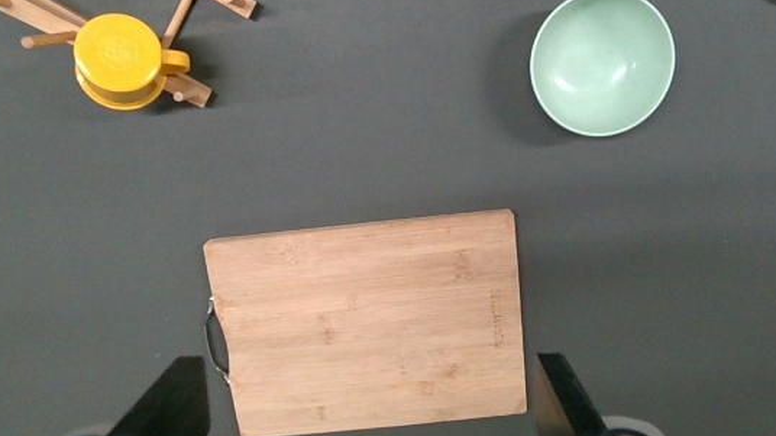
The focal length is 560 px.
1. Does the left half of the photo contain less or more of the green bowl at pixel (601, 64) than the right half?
Less
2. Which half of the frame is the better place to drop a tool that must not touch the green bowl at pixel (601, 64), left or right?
Left
